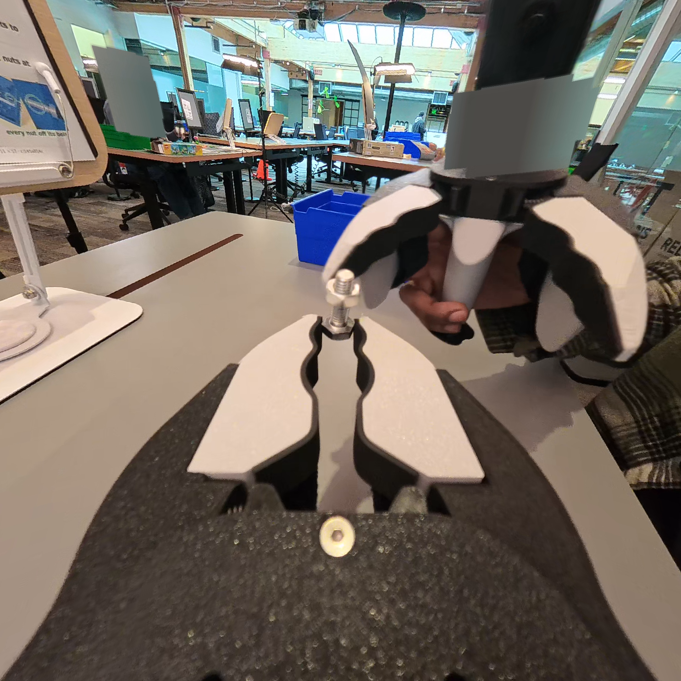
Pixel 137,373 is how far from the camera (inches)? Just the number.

11.1

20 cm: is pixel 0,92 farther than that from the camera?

Yes.

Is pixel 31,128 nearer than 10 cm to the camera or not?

No.

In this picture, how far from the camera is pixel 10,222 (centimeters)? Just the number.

29.0

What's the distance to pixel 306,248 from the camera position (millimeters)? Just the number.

532

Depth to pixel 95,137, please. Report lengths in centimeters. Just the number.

31.3

